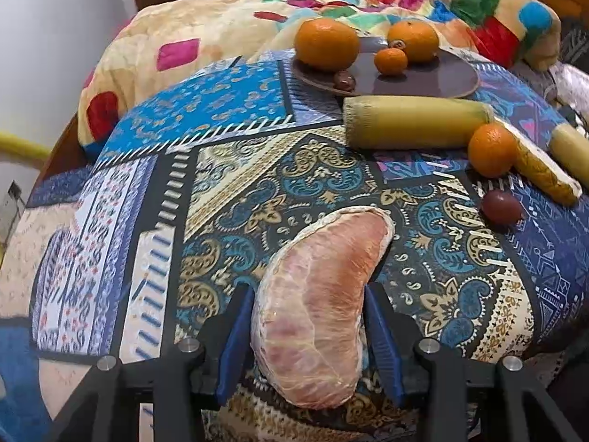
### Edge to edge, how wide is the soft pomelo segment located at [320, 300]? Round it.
about 4 cm

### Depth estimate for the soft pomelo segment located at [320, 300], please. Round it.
about 11 cm

